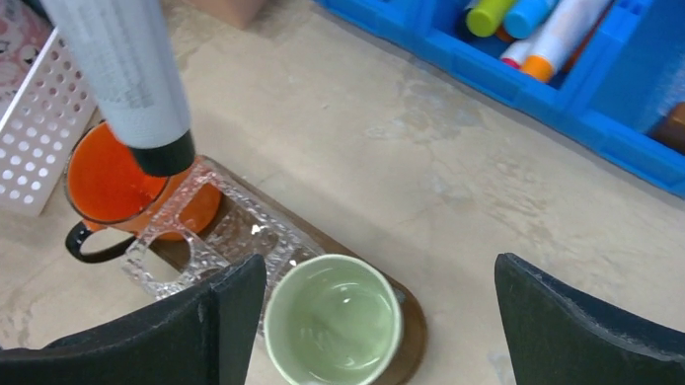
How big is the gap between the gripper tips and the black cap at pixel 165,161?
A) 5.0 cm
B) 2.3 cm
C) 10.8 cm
C) 10.8 cm
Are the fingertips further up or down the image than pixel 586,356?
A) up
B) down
A) up
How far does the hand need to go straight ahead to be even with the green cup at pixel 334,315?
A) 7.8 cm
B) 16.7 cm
A) 7.8 cm
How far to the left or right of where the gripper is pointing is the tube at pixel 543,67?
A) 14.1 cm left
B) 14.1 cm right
B) 14.1 cm right
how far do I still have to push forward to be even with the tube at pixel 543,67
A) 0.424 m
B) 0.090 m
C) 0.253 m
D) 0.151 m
C) 0.253 m
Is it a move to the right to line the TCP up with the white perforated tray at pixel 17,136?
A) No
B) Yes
A) No
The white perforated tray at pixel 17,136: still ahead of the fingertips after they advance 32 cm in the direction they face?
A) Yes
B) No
B) No
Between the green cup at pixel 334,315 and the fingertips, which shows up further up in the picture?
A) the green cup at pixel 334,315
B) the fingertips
B) the fingertips
